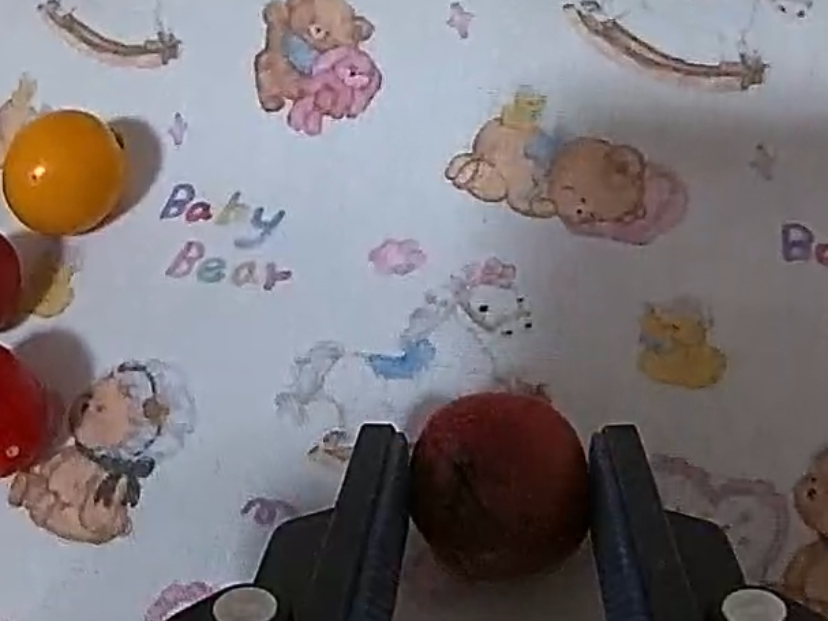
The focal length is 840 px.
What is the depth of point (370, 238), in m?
0.166
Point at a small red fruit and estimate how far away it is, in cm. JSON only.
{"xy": [501, 472], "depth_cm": 11.1}
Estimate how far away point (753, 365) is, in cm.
14.1
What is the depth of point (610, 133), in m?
0.172
